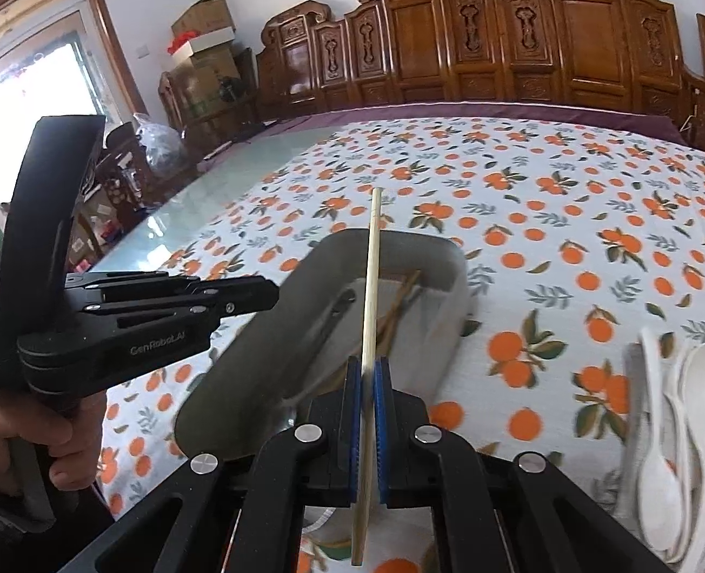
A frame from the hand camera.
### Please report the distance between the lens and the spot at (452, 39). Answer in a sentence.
The z-distance from the camera to the spot at (452, 39) is 99.2 centimeters.

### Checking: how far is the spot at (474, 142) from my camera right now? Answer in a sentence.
The spot at (474, 142) sits 47.6 centimeters from the camera.

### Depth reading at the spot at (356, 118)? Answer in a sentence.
Seen from the camera, the spot at (356, 118) lies at a depth of 123.3 centimeters.

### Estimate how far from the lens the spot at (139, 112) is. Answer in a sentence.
From the viewpoint of this photo, the spot at (139, 112) is 162.4 centimeters away.

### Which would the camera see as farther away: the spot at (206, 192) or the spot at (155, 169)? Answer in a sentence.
Of the two, the spot at (206, 192) and the spot at (155, 169), the farther is the spot at (155, 169).

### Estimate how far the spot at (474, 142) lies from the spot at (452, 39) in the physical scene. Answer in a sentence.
The direct distance between the spot at (452, 39) and the spot at (474, 142) works out to 91.4 centimeters.

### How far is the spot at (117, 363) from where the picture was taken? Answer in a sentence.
From where the picture was taken, the spot at (117, 363) is about 9.8 centimeters away.

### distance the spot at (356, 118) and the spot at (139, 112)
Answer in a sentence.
The distance of the spot at (356, 118) from the spot at (139, 112) is about 152.9 centimeters.

